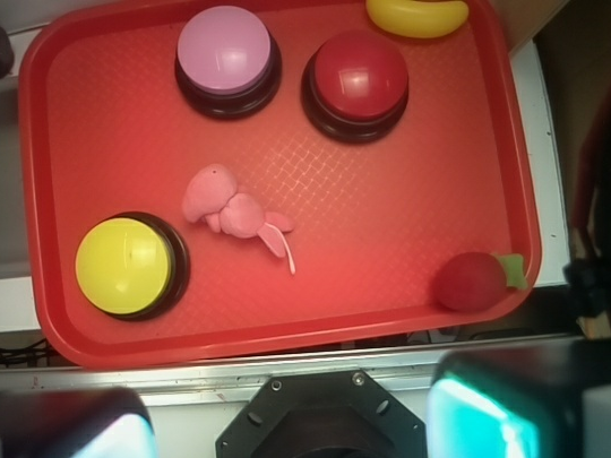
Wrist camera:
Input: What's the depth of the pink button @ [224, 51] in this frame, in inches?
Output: 10.7 inches
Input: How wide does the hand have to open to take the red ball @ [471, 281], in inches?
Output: 2.1 inches
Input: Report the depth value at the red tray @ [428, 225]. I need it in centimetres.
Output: 30.4 centimetres
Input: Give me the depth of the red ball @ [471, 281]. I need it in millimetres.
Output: 274 millimetres
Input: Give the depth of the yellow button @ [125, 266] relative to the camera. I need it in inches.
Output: 10.2 inches
